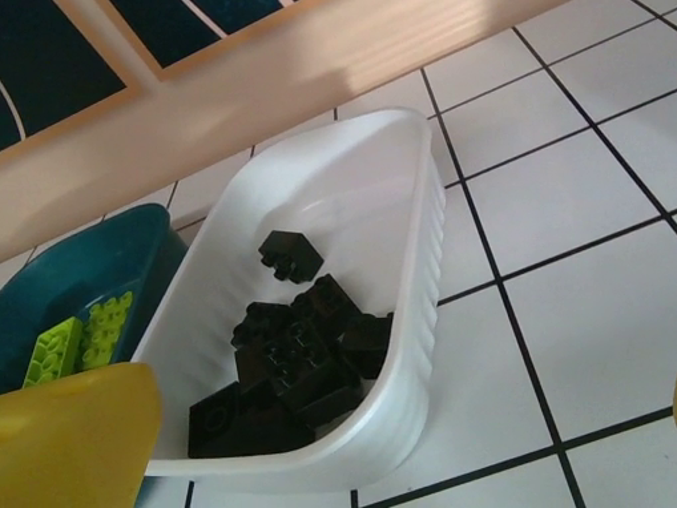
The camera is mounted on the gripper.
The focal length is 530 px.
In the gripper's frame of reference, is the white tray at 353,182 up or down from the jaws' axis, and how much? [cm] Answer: down 10.3 centimeters
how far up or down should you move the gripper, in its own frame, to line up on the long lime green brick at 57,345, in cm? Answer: down 19.0 centimeters
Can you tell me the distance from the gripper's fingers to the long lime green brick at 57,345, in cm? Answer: 38.1 centimeters
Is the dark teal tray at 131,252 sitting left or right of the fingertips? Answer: left
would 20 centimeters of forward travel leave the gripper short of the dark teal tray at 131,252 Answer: yes
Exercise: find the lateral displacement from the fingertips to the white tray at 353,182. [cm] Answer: left 4.1 centimeters
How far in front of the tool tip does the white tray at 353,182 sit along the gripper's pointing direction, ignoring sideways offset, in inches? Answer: 12.0 inches
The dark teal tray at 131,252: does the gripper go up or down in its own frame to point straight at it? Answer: down
